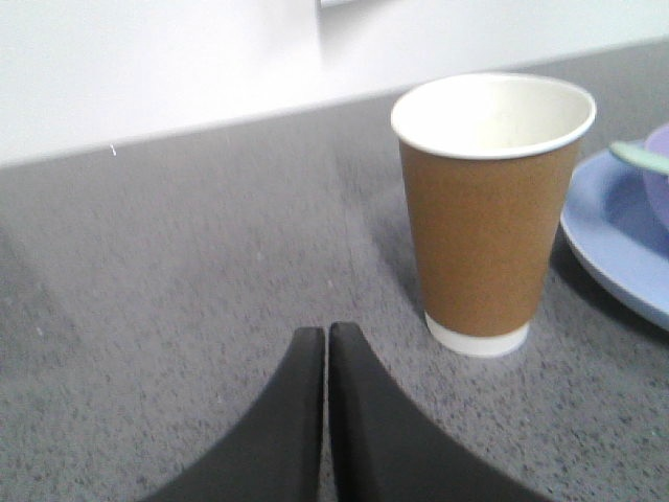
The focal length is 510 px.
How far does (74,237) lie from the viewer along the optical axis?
441 millimetres

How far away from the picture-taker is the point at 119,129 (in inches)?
23.97

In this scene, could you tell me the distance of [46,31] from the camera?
54.0 cm

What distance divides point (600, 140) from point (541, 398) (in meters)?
0.328

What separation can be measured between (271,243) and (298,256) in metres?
0.031

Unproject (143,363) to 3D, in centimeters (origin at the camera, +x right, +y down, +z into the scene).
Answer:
(-11.0, 8.2, 31.1)

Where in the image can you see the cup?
(488, 214)

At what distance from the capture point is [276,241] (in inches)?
16.00

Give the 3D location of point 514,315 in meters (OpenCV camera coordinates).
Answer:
(0.097, 0.045, 0.267)

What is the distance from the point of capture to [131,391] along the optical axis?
0.965 feet

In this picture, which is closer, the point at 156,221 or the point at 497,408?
the point at 497,408

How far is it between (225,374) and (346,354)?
0.216m

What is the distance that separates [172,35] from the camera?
56.9cm

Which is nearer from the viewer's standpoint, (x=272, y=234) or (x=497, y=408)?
(x=497, y=408)

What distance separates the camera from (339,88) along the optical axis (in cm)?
63.9

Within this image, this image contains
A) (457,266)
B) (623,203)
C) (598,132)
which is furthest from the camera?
(598,132)

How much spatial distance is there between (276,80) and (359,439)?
1.926 feet

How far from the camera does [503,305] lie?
0.259m
